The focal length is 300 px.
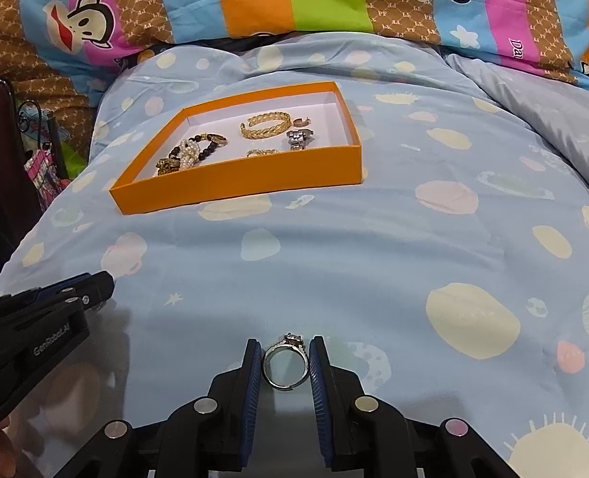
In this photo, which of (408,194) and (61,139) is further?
(61,139)

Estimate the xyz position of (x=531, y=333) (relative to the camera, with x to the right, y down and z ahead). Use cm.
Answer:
(11.8, 4.1, 10.6)

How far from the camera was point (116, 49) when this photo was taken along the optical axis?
48.1cm

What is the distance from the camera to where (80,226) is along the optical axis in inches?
9.57

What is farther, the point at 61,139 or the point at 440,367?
the point at 61,139

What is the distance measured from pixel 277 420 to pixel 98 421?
0.311 ft

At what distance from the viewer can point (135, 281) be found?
172 mm

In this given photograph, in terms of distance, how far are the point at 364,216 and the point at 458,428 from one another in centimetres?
13.7

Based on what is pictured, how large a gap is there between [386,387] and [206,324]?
0.092 m

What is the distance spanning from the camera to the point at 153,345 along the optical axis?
0.136m

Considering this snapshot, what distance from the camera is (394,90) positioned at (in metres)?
0.382

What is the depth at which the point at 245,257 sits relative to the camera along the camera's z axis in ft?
0.561

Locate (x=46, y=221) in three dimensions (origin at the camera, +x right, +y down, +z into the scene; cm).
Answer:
(-31.3, -3.5, 27.9)

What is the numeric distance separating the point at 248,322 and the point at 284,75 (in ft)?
1.426

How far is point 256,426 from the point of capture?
0.329ft

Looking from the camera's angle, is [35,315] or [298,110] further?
[298,110]

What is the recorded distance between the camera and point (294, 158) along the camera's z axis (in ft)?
0.653
